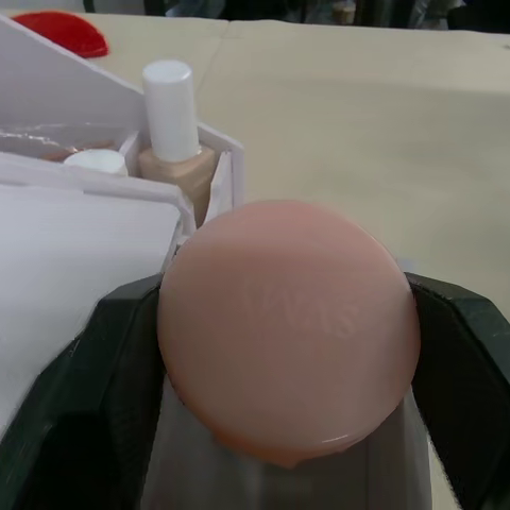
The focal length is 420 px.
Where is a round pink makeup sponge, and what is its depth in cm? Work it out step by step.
Location: (288, 334)
Endpoints: (193, 235), (379, 422)
Size in pixels = sqrt((379 - 193)^2 + (422 - 235)^2) = 264 px
Actual size: about 5.4 cm
Depth = focal length * actual size / size in pixels = 420 * 5.4 / 264 = 8.6 cm
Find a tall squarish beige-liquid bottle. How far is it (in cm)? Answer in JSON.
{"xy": [174, 158], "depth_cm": 21.6}
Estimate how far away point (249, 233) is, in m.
0.092
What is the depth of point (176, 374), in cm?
8.2
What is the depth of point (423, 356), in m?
0.086
